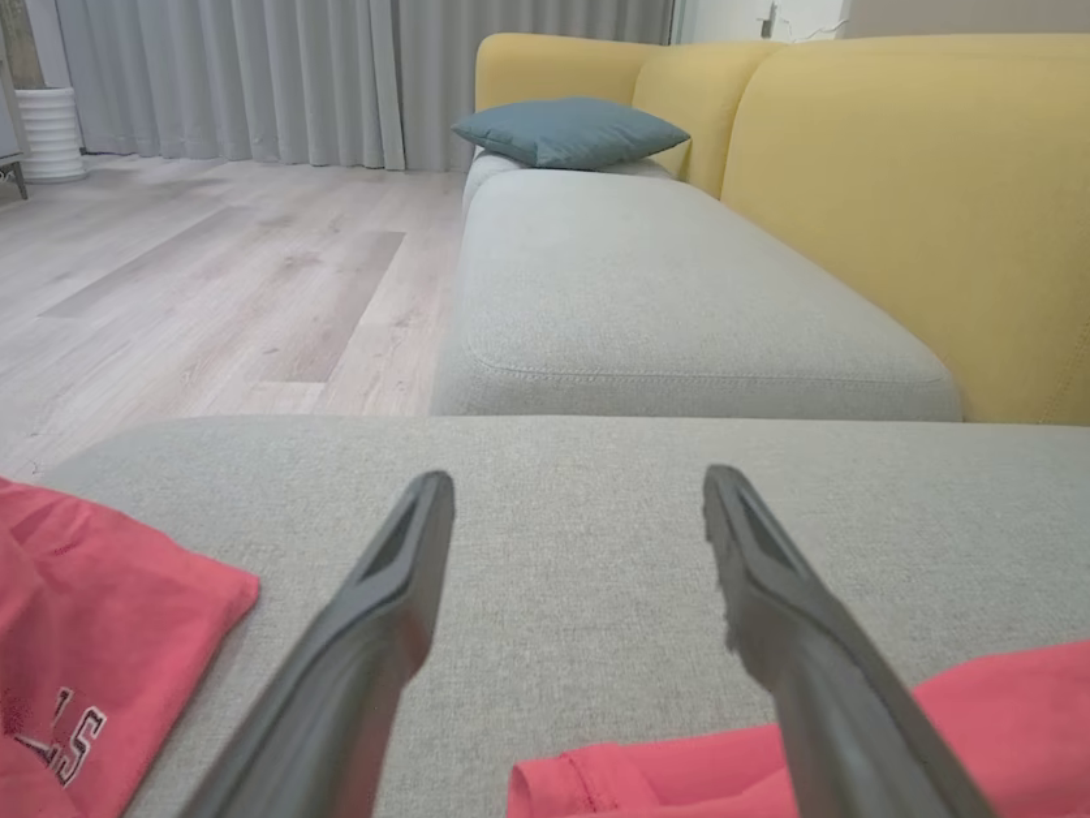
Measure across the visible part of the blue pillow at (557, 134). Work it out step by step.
Physical size ≈ 64.1 cm
Opposite edges: (457, 134), (689, 134)
Apparent size = 689 − 457 = 232 px
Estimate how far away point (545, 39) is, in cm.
260.9
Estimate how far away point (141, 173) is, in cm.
293.7
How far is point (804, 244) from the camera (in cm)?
112.9
